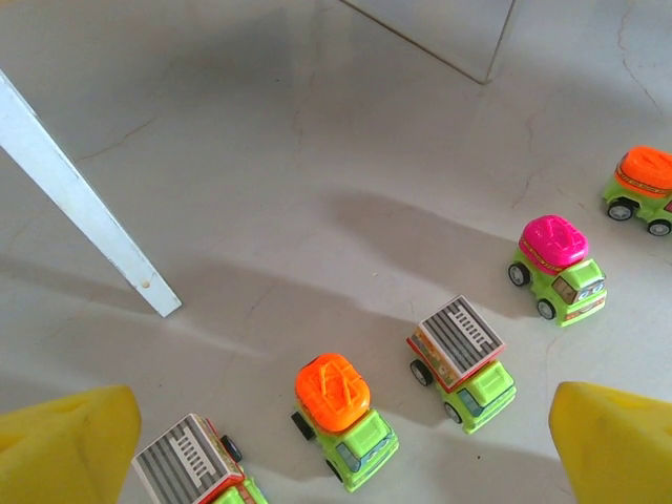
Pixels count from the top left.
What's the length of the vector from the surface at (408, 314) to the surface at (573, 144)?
7.1 in
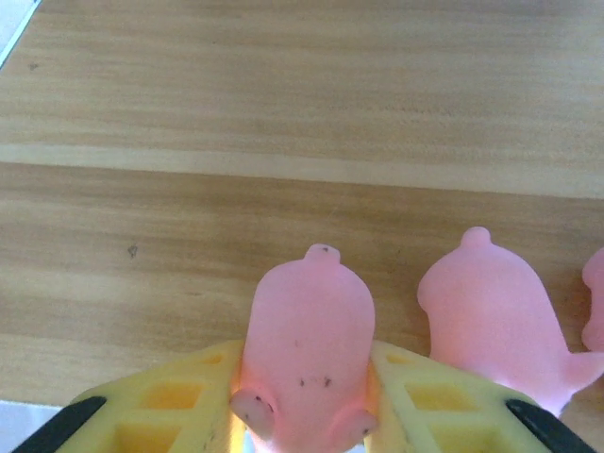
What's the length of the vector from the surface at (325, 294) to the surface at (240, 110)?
3.5 in
